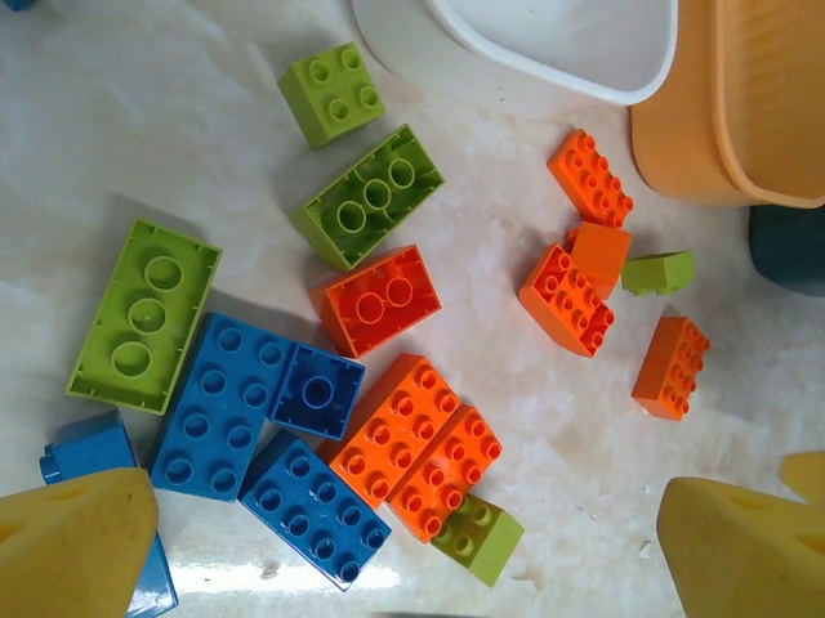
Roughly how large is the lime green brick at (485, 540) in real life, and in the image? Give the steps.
Real size ≈ 3.3 cm
Endpoints: (452, 515), (510, 558)
Apparent size = √((510 − 452)² + (558 − 515)²) = 72 px
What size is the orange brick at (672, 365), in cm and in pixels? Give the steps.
Real size ≈ 6.8 cm
Endpoints: (656, 414), (688, 319)
Apparent size = √((688 − 656)² + (414 − 319)²) = 100 px
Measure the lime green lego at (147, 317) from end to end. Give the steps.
Real size ≈ 6.3 cm
Endpoints: (114, 403), (180, 235)
Apparent size = √((180 − 114)² + (403 − 235)²) = 180 px
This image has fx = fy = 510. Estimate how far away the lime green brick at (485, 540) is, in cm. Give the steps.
Distance from the camera = focal length × real size ÷ apparent size = 510 × 3.3 ÷ 72 = 23.4 cm
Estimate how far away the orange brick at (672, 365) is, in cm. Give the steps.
Distance from the camera = focal length × real size ÷ apparent size = 510 × 6.8 ÷ 100 = 34.7 cm
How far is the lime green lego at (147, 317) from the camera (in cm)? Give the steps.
Distance from the camera = focal length × real size ÷ apparent size = 510 × 6.3 ÷ 180 = 17.9 cm
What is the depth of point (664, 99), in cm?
30.2
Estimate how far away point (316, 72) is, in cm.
20.2
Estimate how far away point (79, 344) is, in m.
0.177
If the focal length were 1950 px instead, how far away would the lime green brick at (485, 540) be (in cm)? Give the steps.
Distance from the camera = focal length × real size ÷ apparent size = 1950 × 3.3 ÷ 72 = 89.4 cm
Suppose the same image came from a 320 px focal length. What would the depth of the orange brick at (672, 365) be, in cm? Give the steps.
Distance from the camera = focal length × real size ÷ apparent size = 320 × 6.8 ÷ 100 = 21.8 cm
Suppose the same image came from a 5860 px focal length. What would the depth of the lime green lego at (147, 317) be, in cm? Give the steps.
Distance from the camera = focal length × real size ÷ apparent size = 5860 × 6.3 ÷ 180 = 205.1 cm
